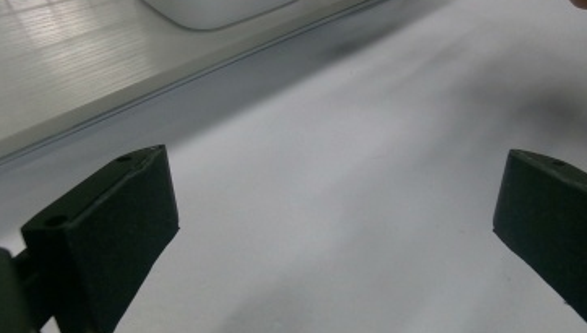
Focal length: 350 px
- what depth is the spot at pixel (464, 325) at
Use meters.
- approximately 0.14 meters
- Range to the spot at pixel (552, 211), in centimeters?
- approximately 8 centimeters
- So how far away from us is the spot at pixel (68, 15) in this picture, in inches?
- approximately 10 inches
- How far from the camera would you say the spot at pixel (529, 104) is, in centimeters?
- approximately 24 centimeters
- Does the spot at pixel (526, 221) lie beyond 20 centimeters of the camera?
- no
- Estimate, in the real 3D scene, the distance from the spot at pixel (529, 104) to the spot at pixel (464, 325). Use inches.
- approximately 7 inches
